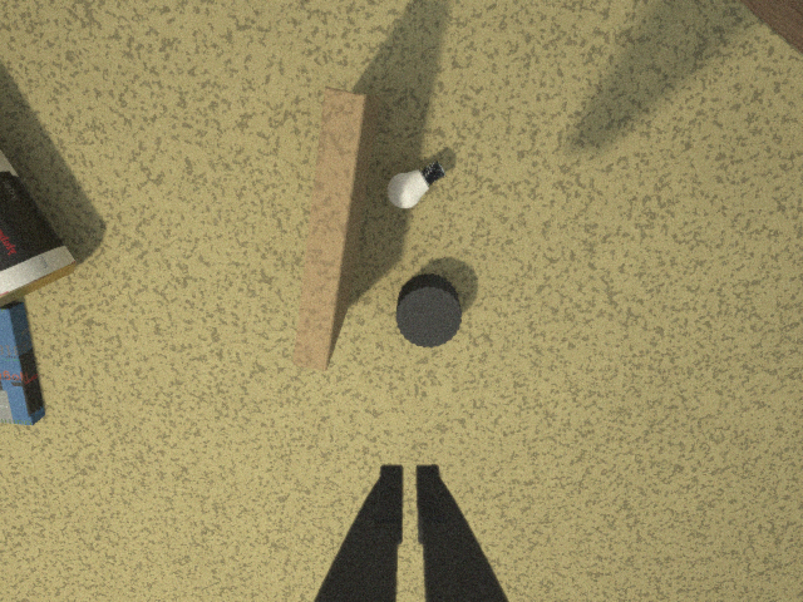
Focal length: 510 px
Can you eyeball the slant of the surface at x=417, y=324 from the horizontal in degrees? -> 0 deg
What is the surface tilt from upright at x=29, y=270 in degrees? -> 30 deg
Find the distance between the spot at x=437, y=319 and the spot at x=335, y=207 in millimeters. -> 106 millimeters
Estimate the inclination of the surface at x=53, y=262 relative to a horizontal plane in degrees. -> 84 deg
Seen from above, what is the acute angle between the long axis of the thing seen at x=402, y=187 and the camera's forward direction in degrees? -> 55 deg
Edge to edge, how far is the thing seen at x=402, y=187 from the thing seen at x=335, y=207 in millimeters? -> 12 millimeters
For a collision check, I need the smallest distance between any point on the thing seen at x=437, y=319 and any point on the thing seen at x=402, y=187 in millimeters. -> 43 millimeters
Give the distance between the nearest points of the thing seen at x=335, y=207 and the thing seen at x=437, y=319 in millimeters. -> 30 millimeters
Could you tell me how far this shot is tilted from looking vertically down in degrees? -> 21 deg
